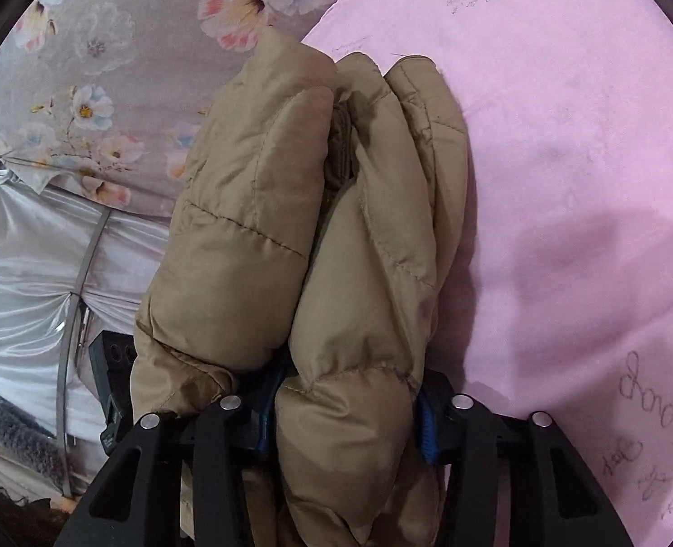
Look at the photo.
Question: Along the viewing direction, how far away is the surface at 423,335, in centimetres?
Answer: 8.7

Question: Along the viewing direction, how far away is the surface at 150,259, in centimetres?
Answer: 80.2

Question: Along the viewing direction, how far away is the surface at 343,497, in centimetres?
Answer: 6.4

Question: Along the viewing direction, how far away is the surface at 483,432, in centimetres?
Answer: 6.0

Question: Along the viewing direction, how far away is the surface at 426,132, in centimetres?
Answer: 10.8

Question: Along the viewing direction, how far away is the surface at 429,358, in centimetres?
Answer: 11.3

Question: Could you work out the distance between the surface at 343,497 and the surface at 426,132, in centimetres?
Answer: 14.4

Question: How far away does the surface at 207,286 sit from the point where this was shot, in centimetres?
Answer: 8.4

